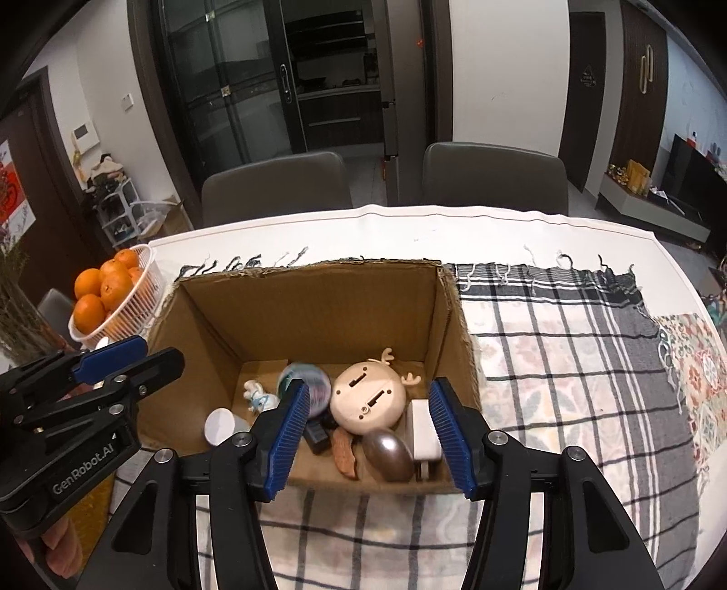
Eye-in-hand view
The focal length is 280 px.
The estimated depth of the metallic egg located at <391, 456> from the camera is 19.3 cm.
Given the checked cloth located at <568, 345> and the spot at pixel <332, 443>, the farther one from the lens is the checked cloth located at <568, 345>.
Given the spot at pixel <510, 288> and the white block located at <423, 431>, the farther one from the lens is the spot at pixel <510, 288>.
Along the camera's viewing axis, the open cardboard box located at <318, 308> is 23.7 cm out.
The nearer to the camera, of the spot at pixel <430, 147> and the spot at pixel <552, 116>, is the spot at pixel <430, 147>.
The z-distance from the camera to the spot at pixel <406, 76> is 101.4 cm.
